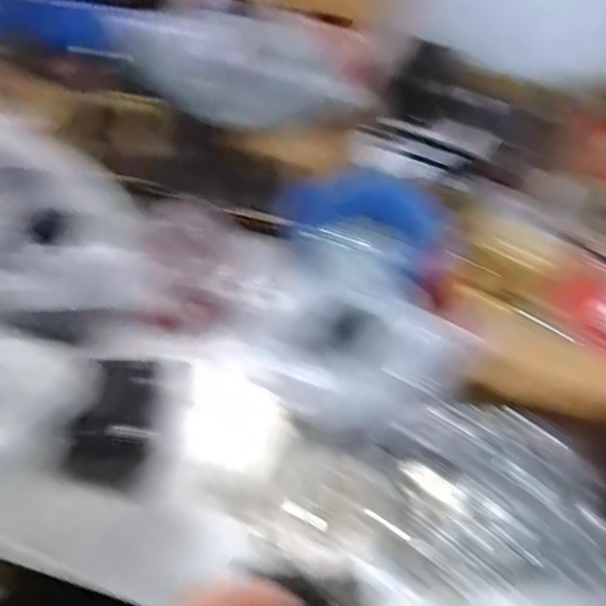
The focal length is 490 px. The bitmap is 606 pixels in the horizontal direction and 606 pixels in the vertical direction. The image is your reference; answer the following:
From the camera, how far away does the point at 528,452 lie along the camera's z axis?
1.295 ft

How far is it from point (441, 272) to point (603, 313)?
0.512 ft

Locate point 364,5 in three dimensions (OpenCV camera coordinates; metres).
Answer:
(0.099, -0.475, 0.792)

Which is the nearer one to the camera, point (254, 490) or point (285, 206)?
point (254, 490)

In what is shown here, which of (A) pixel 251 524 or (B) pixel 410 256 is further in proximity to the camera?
(B) pixel 410 256

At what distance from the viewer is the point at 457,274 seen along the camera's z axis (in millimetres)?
522

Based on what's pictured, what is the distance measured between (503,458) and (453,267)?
0.208 m

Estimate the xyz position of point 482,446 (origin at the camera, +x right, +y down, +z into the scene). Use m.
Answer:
(0.146, 0.117, 0.400)

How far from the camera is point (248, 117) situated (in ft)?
1.818

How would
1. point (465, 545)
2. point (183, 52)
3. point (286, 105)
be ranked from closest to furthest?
point (465, 545) < point (183, 52) < point (286, 105)

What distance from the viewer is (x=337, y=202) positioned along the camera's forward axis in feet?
1.802

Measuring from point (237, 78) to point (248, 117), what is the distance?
4.2 centimetres

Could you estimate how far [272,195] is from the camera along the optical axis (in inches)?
21.91

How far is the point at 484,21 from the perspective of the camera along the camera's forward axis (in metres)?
1.578

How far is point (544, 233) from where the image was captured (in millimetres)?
497

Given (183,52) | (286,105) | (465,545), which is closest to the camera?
(465,545)

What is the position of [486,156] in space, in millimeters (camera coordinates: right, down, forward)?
(243, -195, 657)

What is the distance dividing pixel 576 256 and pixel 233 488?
39.1 centimetres

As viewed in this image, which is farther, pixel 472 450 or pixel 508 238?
pixel 508 238

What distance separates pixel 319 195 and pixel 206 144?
139 millimetres

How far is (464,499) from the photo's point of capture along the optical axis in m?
0.384

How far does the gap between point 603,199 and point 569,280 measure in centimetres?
18.9

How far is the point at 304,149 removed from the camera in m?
0.608
